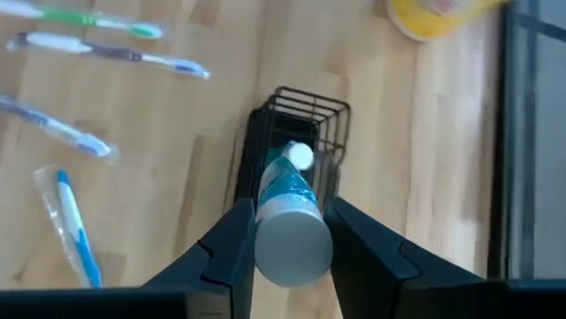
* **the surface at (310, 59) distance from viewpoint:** 0.42 m.
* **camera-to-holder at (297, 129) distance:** 0.40 m.
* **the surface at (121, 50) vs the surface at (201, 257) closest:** The surface at (201, 257).
